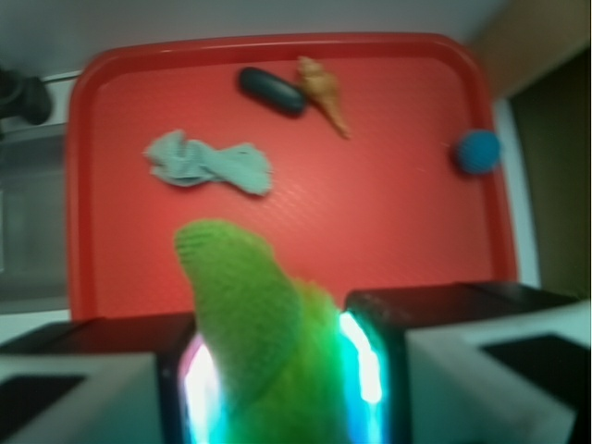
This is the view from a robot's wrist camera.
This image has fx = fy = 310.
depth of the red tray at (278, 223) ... 27.5 cm.
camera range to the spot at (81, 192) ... 25.9 cm.
